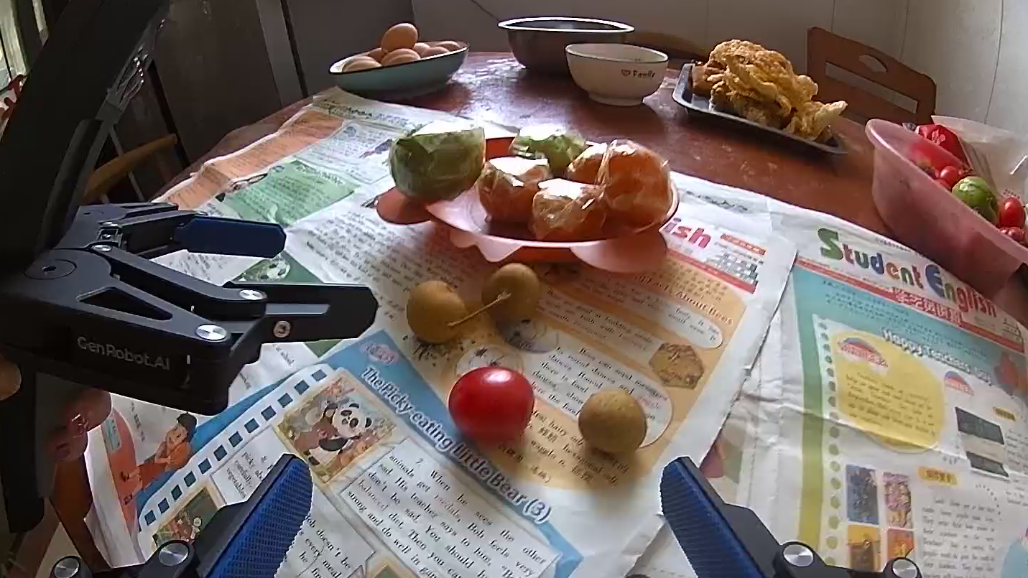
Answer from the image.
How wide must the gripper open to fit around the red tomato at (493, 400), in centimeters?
roughly 2.9 centimeters
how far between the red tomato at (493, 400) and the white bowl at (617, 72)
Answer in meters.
Estimated: 0.389 meters.
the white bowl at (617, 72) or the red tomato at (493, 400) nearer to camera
The red tomato is the nearer one.
